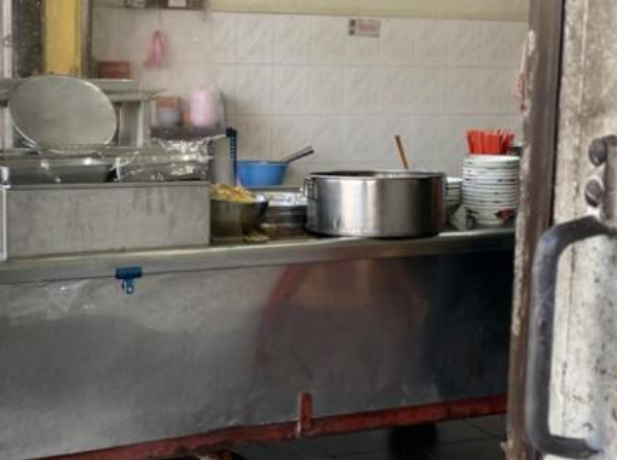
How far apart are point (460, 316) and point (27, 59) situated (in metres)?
3.20

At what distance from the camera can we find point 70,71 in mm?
5918

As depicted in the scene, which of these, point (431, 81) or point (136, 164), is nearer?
point (136, 164)

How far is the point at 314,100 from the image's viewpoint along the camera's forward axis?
22.8 ft

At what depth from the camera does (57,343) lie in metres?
2.81

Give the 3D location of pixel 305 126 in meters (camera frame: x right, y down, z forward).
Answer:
(-0.02, -0.67, 6.94)

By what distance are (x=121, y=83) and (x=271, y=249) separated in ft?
4.37

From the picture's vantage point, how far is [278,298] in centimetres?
307

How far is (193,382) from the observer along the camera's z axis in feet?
9.84

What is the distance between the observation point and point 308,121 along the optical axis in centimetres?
695

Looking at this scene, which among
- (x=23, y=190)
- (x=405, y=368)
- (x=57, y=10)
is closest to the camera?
(x=23, y=190)

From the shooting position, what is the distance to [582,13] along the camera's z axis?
41.9 inches

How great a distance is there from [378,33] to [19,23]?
2.46 m

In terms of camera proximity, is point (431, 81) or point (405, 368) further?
point (431, 81)

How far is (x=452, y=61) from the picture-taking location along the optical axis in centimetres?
733

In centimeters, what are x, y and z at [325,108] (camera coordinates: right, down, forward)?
(11, -78, 698)

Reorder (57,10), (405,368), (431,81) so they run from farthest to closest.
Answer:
(431,81) → (57,10) → (405,368)

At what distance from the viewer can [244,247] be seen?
9.70ft

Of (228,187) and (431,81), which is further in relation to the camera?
(431,81)

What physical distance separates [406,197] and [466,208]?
47 cm

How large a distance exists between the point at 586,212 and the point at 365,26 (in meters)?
6.11

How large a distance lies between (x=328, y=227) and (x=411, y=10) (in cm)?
430

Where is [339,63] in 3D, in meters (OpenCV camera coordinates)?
(0.20, -1.07, 6.97)
